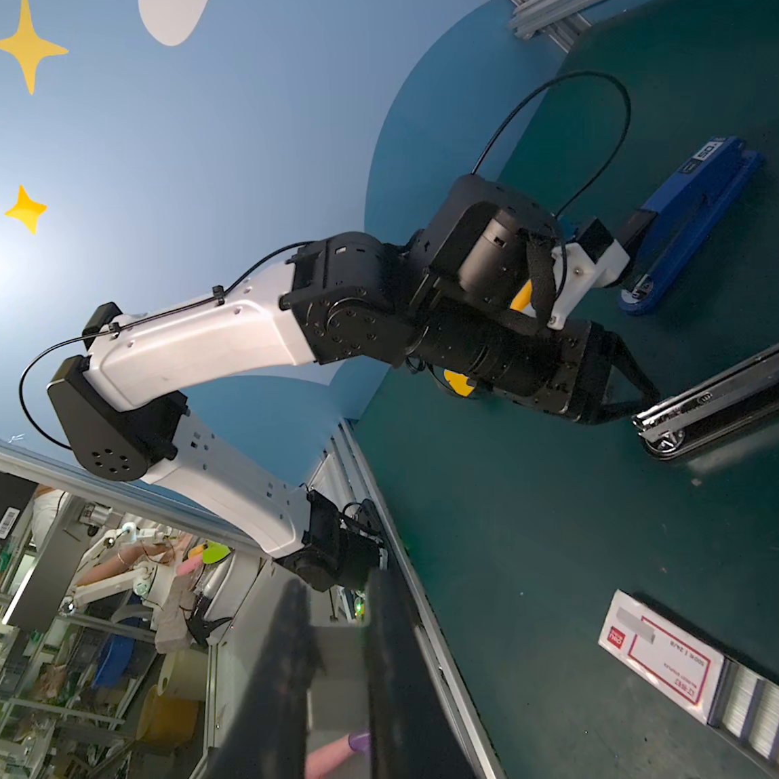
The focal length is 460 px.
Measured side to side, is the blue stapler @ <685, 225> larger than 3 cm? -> Yes.
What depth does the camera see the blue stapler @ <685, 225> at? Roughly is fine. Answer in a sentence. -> The blue stapler @ <685, 225> lies at roughly 40 cm from the camera.
